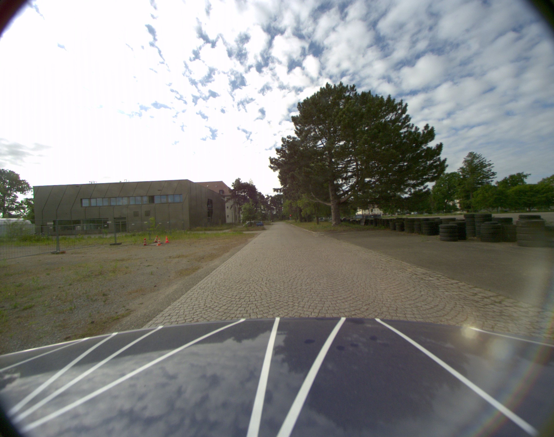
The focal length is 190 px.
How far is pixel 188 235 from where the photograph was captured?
23722 millimetres

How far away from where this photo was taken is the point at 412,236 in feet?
48.8

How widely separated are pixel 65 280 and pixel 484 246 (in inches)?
647

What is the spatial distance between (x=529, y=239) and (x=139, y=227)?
157 ft

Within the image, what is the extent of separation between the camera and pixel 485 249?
8.34 m

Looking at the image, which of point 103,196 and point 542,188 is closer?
point 103,196

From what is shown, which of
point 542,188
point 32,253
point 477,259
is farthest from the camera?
point 542,188

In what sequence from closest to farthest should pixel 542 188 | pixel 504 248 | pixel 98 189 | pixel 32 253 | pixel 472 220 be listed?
pixel 504 248, pixel 472 220, pixel 32 253, pixel 98 189, pixel 542 188

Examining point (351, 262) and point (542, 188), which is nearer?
point (351, 262)

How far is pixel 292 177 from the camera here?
17.6 m

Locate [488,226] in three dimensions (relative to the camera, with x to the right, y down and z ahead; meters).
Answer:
(10.52, 0.27, 9.74)

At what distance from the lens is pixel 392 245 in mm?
10510

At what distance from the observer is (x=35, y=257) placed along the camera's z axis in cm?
1123

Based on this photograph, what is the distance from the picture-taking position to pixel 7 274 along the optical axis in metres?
7.23

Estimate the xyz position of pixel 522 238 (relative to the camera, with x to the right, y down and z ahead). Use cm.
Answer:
(948, 71, 754)

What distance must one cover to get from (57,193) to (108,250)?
4146cm

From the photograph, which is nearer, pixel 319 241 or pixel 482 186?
pixel 319 241

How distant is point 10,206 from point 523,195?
615ft

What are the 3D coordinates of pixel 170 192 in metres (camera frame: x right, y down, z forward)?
(-21.08, -5.49, 37.93)

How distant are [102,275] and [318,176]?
17.3m

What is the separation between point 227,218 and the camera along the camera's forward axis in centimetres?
7715

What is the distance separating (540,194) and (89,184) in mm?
139691

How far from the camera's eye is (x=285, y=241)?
49.6 ft
